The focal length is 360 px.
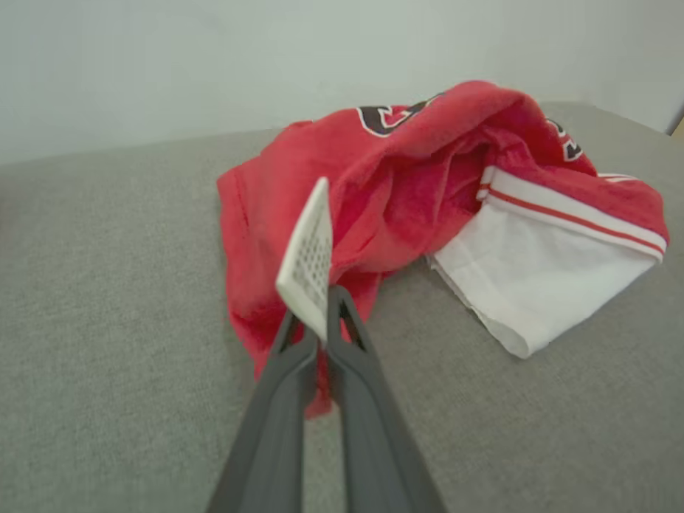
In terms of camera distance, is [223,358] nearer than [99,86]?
Yes

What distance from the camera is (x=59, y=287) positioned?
7.50 inches

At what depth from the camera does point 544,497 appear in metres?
0.156

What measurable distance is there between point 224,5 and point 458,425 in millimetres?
537

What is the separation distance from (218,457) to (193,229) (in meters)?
0.143

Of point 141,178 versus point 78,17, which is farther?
point 78,17

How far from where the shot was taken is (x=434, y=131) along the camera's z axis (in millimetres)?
172

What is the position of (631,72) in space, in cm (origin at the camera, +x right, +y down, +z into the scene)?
(76.2, -48.5, 97.4)

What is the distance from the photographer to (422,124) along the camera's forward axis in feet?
0.559

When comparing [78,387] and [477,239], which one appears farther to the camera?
[477,239]

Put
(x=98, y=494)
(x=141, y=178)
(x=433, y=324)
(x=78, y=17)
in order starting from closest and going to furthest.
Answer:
(x=98, y=494)
(x=433, y=324)
(x=141, y=178)
(x=78, y=17)

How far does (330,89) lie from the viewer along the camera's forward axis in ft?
1.976

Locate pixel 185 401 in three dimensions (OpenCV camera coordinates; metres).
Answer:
(-0.069, 0.064, 0.156)

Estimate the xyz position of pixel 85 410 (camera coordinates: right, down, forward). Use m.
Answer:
(-0.110, 0.067, 0.147)

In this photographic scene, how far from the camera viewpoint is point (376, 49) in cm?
59.8

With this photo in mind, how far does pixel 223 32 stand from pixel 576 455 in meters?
0.564

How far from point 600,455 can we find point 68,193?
1.210ft

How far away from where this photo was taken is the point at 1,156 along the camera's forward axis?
43.2 cm

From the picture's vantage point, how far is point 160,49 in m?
0.447

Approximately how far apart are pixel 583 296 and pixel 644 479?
86 millimetres

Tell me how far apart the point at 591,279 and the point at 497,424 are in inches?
3.81

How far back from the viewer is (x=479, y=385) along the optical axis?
18.6cm

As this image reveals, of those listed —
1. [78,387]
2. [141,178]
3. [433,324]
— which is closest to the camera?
[78,387]
